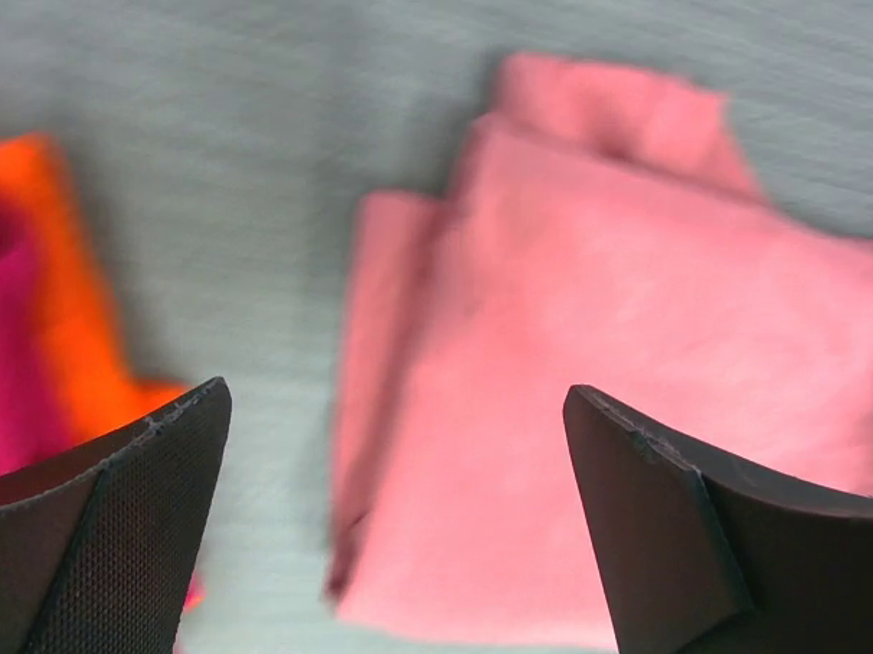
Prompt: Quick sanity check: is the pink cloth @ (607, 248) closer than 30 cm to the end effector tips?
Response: Yes.

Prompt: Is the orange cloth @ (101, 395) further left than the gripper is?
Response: Yes.

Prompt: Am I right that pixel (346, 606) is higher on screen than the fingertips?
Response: No.

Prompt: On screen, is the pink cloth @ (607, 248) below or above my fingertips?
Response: Above.

